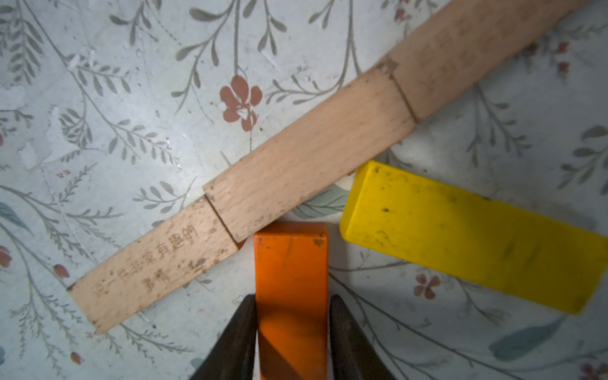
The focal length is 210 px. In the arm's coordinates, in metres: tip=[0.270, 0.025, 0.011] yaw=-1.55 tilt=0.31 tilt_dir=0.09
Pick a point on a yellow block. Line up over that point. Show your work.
Yellow block: at (461, 236)
Spot straight below the gripper: (295, 308)
Error right in the picture ≈ 0.060 m
Error up in the picture ≈ 0.036 m
Picture right, in the arm's axes = (cos(yaw), sin(yaw)) = (cos(-1.55), sin(-1.55)) = (0.021, -1.000)
Picture up, in the arm's axes = (-sin(yaw), cos(yaw)) = (1.000, 0.021)
Move = error right · picture right + error up · picture up = 0.060 · (0.021, -1.000) + 0.036 · (1.000, 0.021) = (0.037, -0.059) m
Target = tip + move = (0.270, 0.025) + (0.037, -0.059) = (0.307, -0.034) m
Length of the move = √(0.037² + (-0.059)²) = 0.070 m
Lined up before moving (within 0.02 m)? 0.070 ≥ 0.02, so no
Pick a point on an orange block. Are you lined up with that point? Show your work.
Orange block: at (292, 263)
Spot straight below the gripper: (295, 308)
Error right in the picture ≈ -0.002 m
Error up in the picture ≈ 0.024 m
Picture right, in the arm's axes = (cos(yaw), sin(yaw)) = (cos(-1.55), sin(-1.55)) = (0.021, -1.000)
Picture up, in the arm's axes = (-sin(yaw), cos(yaw)) = (1.000, 0.021)
Move = error right · picture right + error up · picture up = -0.002 · (0.021, -1.000) + 0.024 · (1.000, 0.021) = (0.024, 0.003) m
Target = tip + move = (0.270, 0.025) + (0.024, 0.003) = (0.294, 0.028) m
Length of the move = √(0.024² + 0.003²) = 0.024 m
Lined up (within 0.02 m)? 0.024 ≥ 0.02, so no
